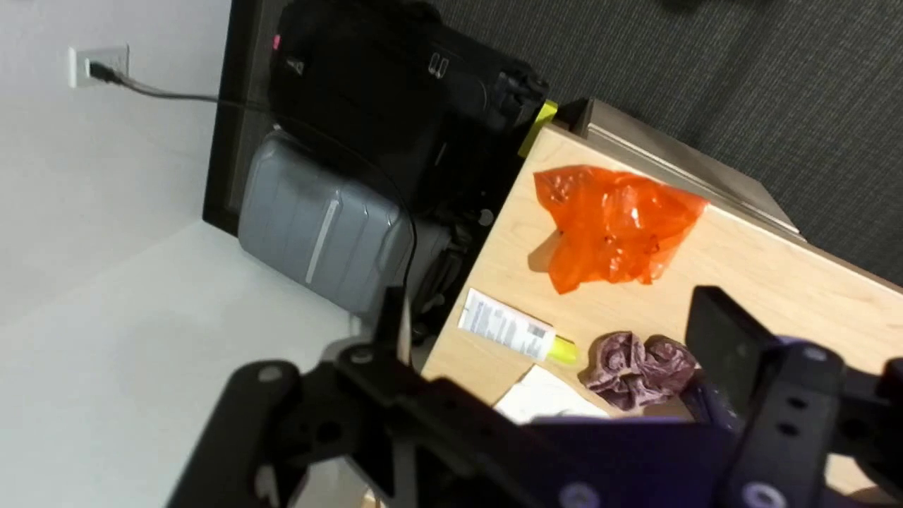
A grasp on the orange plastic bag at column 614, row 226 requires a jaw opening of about 4.7 in.
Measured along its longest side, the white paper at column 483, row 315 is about 4.0 in.
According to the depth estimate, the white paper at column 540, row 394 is 22.8 in from the camera.
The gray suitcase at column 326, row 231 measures 18.4 in across.
